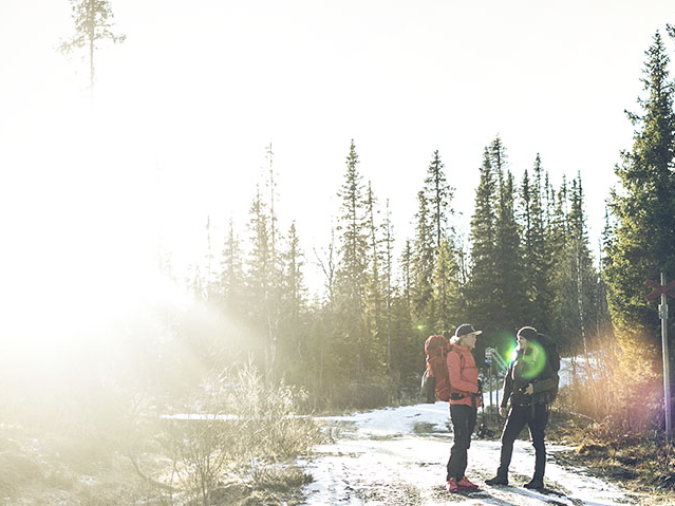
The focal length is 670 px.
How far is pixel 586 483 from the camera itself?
387 inches

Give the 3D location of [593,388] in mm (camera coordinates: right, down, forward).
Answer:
(6945, 3707, 17949)

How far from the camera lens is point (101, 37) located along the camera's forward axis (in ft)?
80.0

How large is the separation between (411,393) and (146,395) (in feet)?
61.0

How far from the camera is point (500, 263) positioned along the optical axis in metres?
39.1

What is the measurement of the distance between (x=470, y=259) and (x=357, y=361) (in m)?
10.0

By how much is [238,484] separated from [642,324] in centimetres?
1745

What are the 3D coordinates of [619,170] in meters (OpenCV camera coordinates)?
(10.16, -2.91, 24.42)

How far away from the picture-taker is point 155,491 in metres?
11.0

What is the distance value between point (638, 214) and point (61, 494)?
20.3 meters

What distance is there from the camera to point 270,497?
917 cm

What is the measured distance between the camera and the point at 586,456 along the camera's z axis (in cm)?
1263

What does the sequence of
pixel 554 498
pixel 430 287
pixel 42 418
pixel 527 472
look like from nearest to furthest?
pixel 554 498 < pixel 527 472 < pixel 42 418 < pixel 430 287

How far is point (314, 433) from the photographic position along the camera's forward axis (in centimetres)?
1594

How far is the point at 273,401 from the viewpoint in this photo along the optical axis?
14683mm

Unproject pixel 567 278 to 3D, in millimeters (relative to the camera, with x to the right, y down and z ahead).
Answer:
(16324, 1902, 47434)

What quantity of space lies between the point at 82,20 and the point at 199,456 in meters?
19.6

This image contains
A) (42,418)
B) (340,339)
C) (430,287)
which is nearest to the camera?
(42,418)

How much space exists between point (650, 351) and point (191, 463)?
17.4 meters

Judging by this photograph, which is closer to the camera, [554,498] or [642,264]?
[554,498]

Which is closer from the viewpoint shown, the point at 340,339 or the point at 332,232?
the point at 340,339

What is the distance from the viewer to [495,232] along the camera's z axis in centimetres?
3954

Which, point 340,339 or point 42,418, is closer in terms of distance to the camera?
point 42,418
